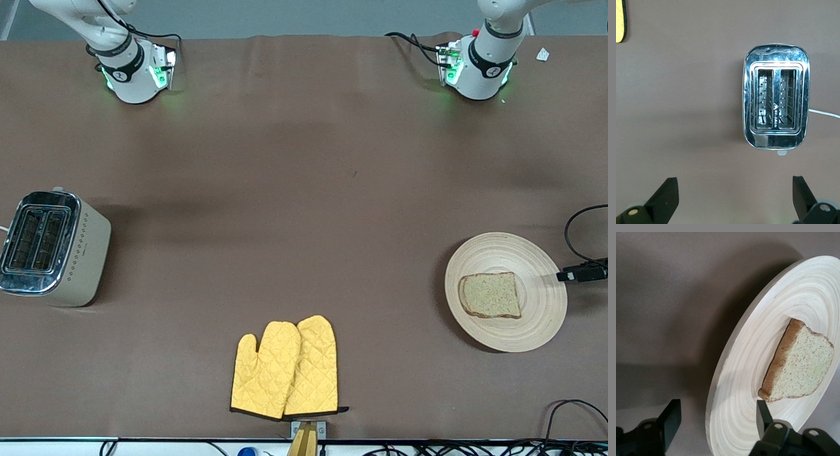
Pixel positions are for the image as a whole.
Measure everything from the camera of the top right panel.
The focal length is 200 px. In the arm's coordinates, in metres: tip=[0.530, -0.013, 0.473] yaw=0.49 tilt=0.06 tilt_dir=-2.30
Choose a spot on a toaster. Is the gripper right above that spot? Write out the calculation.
Toaster: pixel (777, 105)
Going straight down, the gripper lands at: (749, 117)
Gap right in the image ≈ 0.064 m
Gap up in the image ≈ 0.027 m
Image right, in the arm's axes = (cos(yaw), sin(yaw)) = (cos(0.49), sin(0.49)) = (0.882, 0.471)
Image up, in the arm's axes = (-sin(yaw), cos(yaw)) = (-0.471, 0.882)
Move = gap right × image right + gap up × image up = 0.064 × (0.882, 0.471) + 0.027 × (-0.471, 0.882) = (0.044, 0.054) m
Target = tip + move = (0.530, -0.013) + (0.044, 0.054) = (0.574, 0.041) m
Length of the move = √(0.044² + 0.054²) = 0.070 m
Lined up (within 0.02 m)? 0.070 ≥ 0.02, so no
